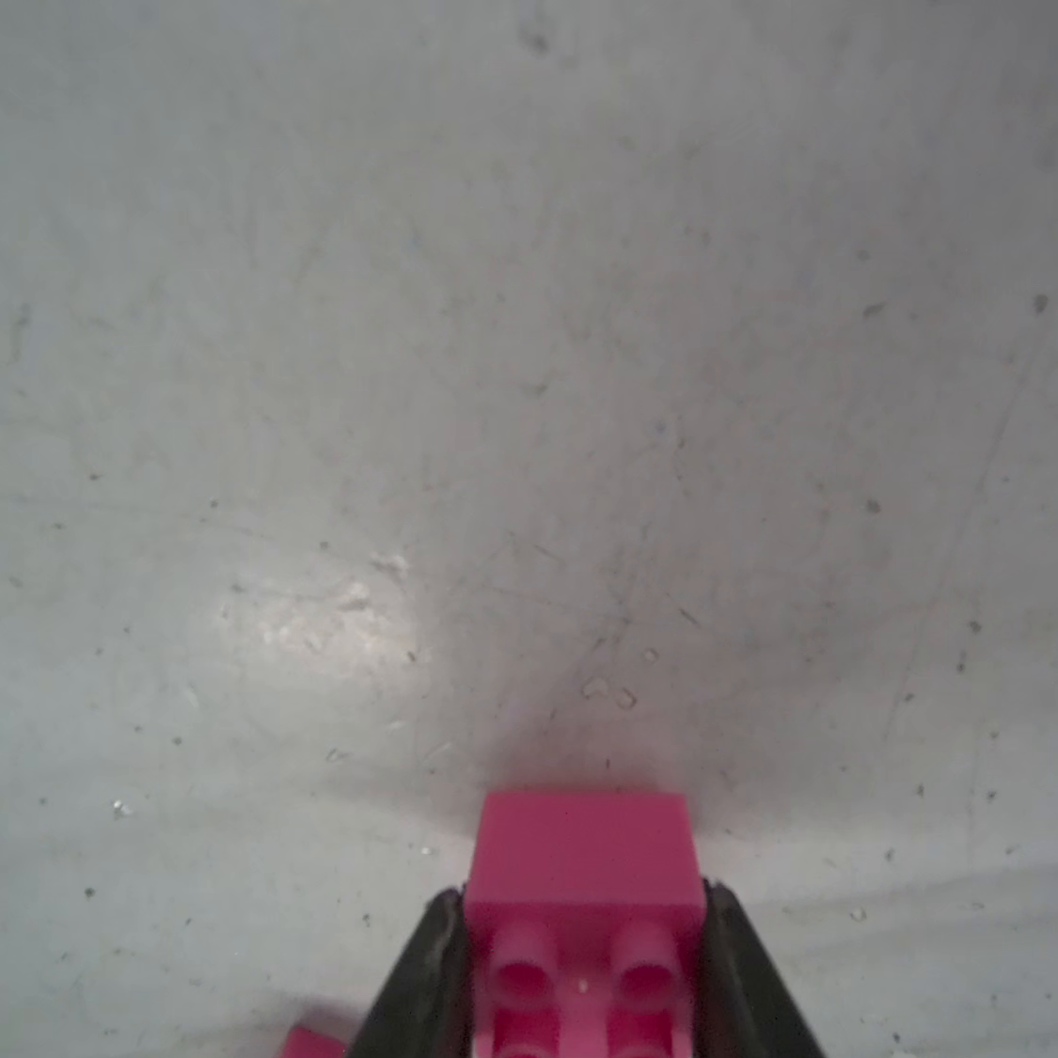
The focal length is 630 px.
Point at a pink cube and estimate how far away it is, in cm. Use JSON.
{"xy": [582, 887], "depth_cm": 8.3}
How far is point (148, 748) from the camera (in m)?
0.100
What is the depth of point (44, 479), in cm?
8.4
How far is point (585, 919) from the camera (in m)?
0.081
